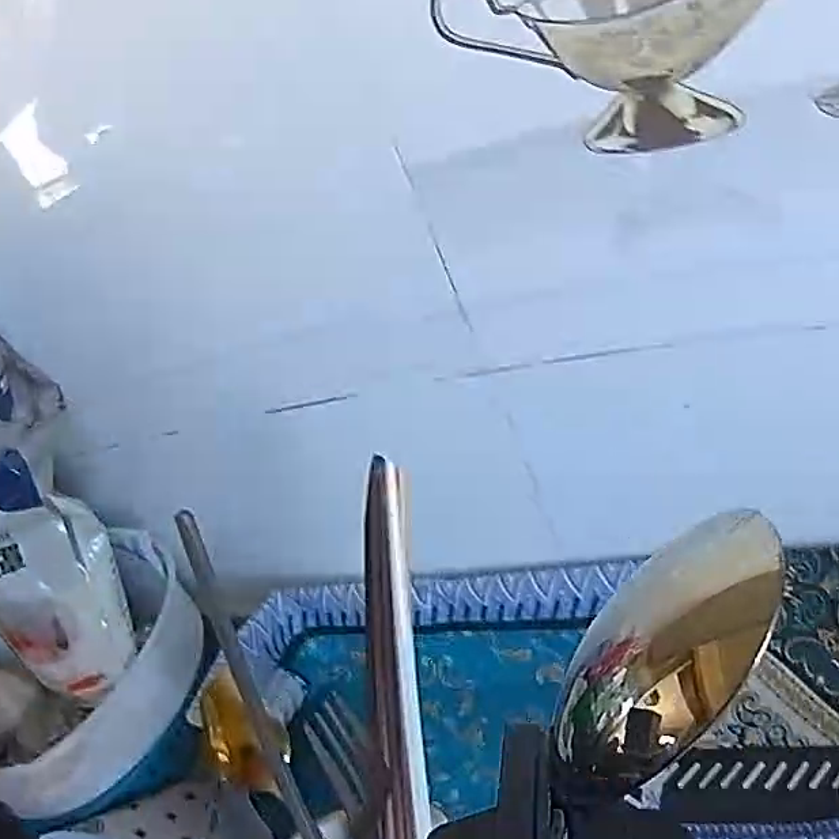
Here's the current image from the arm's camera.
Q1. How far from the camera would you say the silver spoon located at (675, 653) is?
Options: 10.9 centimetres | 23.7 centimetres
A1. 10.9 centimetres

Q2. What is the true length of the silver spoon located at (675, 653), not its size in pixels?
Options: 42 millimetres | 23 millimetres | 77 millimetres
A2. 42 millimetres

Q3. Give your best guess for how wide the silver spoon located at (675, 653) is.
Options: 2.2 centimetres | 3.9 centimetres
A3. 2.2 centimetres

